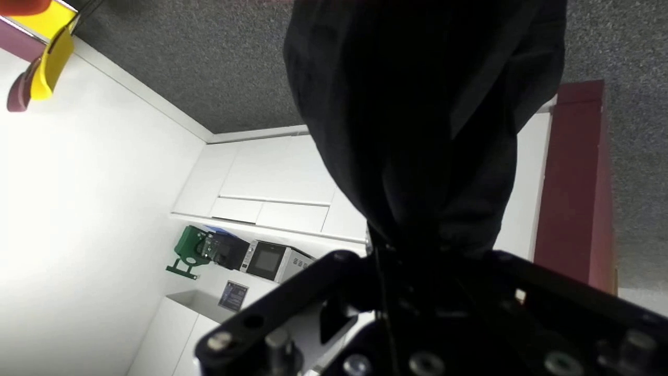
How far off is point 278,211 from point 112,172?
A) 0.70 m
B) 3.21 m
C) 1.50 m
D) 6.85 m
C) 1.50 m
Estimate how far from the lens point 305,164 is.
A) 3.56 m
B) 1.60 m
C) 2.38 m
D) 5.31 m
C) 2.38 m
Of point 112,128 and point 278,211, which sits deeper in the scene?
A) point 278,211
B) point 112,128
B) point 112,128
I want to know how far point 141,157 is from the camera.
A) 1.63 m
B) 3.00 m
B) 3.00 m
